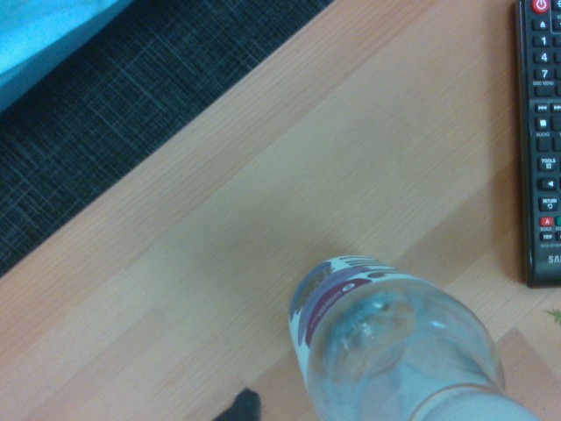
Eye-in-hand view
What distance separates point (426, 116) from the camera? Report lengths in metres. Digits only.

0.349

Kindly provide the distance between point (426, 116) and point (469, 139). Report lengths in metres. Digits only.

0.033

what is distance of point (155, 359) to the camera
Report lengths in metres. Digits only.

0.333

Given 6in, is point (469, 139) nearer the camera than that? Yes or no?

no

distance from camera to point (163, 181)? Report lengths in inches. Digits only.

13.0

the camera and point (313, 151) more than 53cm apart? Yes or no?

no

